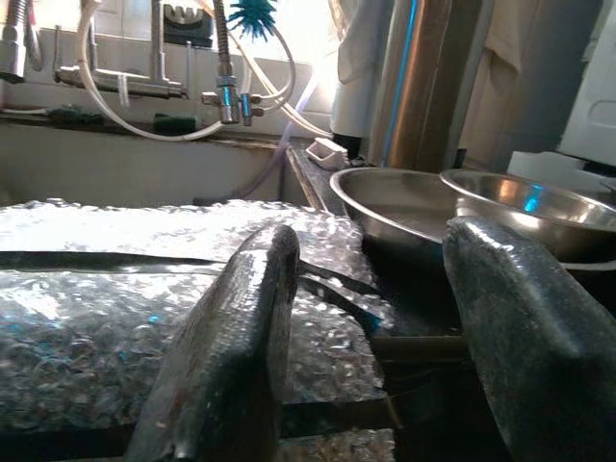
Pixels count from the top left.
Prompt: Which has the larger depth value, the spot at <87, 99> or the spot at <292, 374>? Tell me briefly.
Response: It's the spot at <87, 99>.

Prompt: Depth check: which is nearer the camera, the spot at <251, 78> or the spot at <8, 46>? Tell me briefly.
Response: Should be the spot at <8, 46>.

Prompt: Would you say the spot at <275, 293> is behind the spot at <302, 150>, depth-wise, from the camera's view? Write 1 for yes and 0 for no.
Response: 0

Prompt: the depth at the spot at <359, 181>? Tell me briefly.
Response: Maybe 313 mm.

